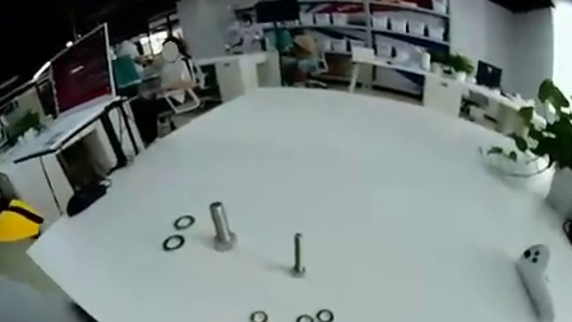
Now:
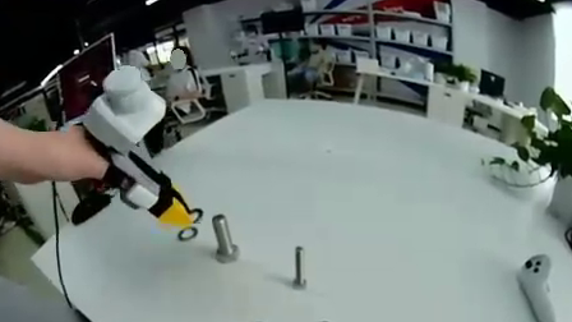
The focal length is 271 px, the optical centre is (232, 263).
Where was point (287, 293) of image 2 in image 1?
[286, 281]
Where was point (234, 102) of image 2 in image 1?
[228, 91]
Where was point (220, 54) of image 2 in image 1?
[214, 43]
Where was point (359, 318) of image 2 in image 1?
[358, 306]
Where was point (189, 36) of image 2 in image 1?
[183, 26]
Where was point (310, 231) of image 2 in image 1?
[308, 219]
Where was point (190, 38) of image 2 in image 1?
[184, 28]
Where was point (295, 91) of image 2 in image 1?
[289, 80]
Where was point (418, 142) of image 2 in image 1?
[414, 131]
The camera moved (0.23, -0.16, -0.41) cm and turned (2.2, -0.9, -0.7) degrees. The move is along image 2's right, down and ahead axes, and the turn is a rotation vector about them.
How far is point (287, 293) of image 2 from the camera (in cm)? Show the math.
Same point in image 1: (286, 281)
Lens distortion: small
Corrected for the turn = (286, 281) rotated by (-2.2, 0.9, 0.7) degrees = (290, 292)
Shift in x = 290 - 287 = 3 px, too small to triangulate
Estimated depth ~ 32.2 cm
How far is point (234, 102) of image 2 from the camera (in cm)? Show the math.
Same point in image 1: (228, 91)
Lens distortion: too large to triangulate
Estimated depth ~ 320.0 cm
